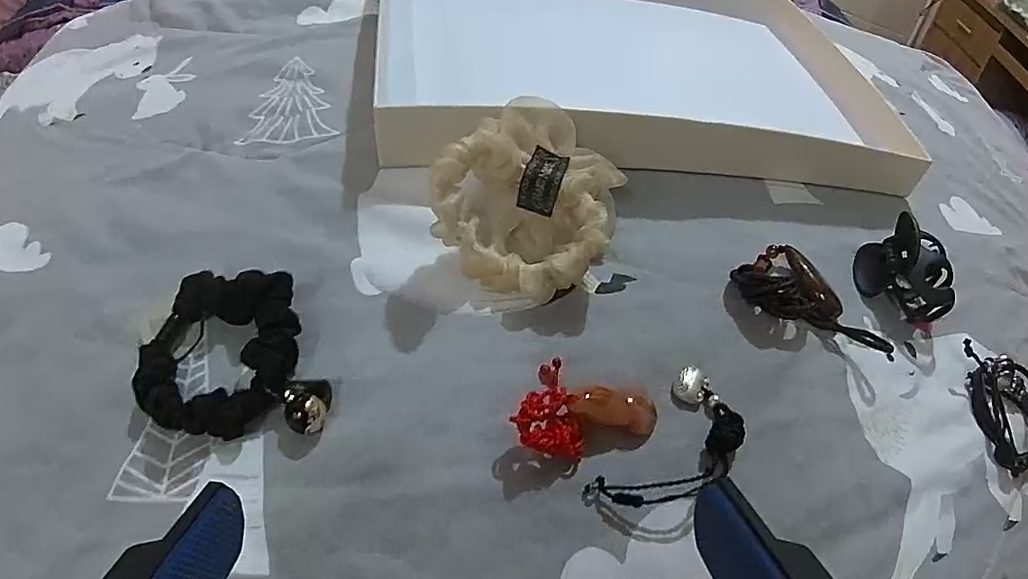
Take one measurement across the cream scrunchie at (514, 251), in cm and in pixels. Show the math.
Actual size ≈ 6.5 cm
Edge pixels: (465, 139), (586, 270)
Apparent size = √((586 - 465)² + (270 - 139)²) = 178 px
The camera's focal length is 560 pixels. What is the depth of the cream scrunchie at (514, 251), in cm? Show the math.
Distance from the camera = focal length · actual size / apparent size = 560 · 6.5 / 178 = 20.4 cm
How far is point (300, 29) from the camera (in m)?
0.319
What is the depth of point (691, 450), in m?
0.179
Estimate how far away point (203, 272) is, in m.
0.192
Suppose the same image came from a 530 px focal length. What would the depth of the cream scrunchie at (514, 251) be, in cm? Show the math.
Distance from the camera = focal length · actual size / apparent size = 530 · 6.5 / 178 = 19.4 cm
